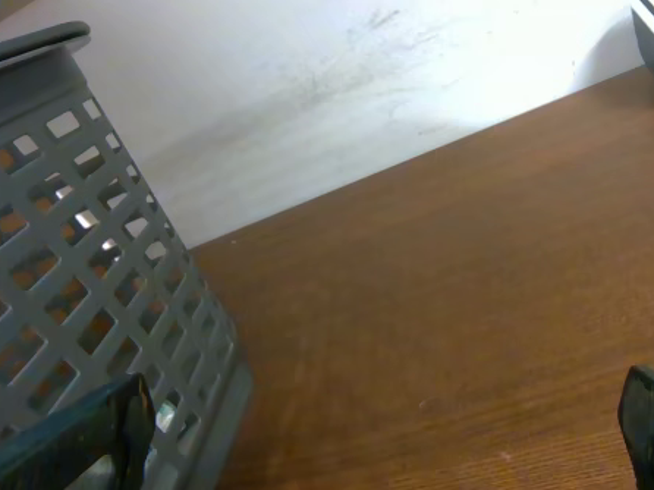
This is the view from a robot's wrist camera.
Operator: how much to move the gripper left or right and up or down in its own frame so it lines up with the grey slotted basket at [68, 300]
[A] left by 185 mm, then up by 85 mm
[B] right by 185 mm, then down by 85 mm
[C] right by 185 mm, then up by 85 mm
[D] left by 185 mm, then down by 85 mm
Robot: D
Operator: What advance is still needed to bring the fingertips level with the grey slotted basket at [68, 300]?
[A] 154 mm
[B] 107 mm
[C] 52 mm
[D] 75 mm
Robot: A
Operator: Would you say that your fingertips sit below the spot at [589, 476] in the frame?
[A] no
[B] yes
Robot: A
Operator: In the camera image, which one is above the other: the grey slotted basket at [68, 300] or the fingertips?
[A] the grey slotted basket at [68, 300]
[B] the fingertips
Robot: A
